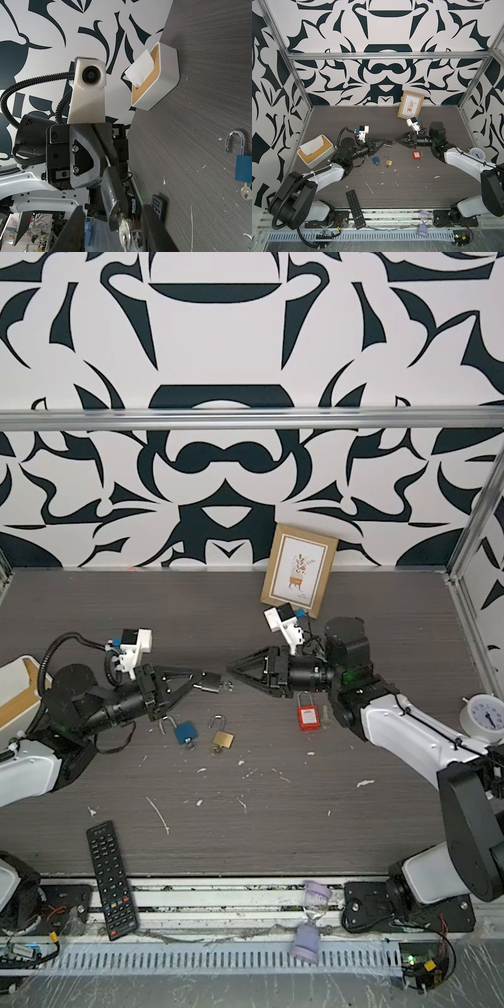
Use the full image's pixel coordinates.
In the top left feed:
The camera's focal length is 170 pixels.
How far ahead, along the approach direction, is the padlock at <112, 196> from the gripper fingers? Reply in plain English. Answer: Close to 1.8 cm.
